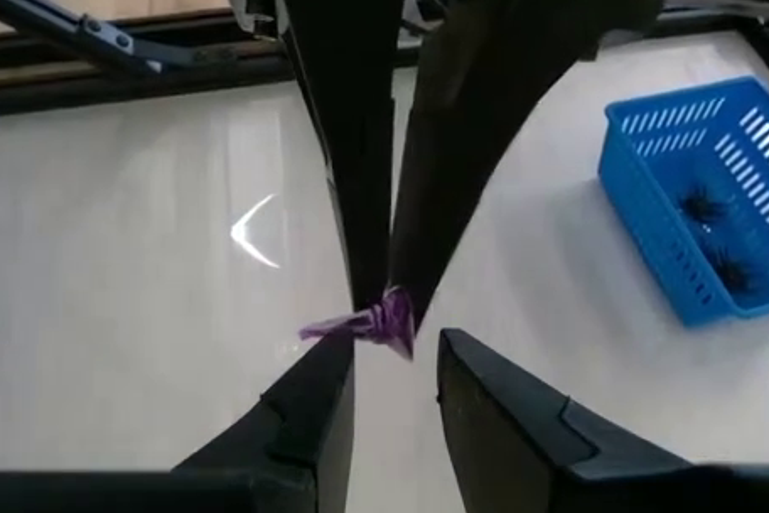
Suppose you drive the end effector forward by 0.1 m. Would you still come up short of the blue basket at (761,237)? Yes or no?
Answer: yes
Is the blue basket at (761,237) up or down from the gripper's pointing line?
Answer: down
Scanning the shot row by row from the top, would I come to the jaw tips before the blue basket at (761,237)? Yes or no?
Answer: no
